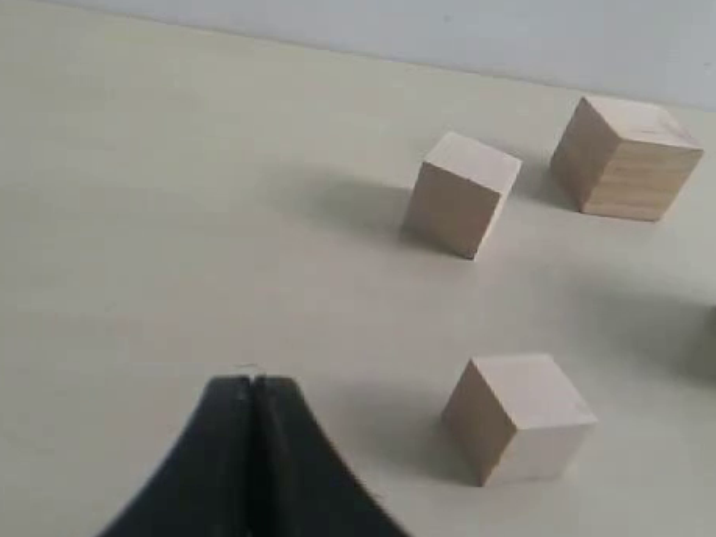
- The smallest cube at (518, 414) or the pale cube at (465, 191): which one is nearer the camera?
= smallest cube
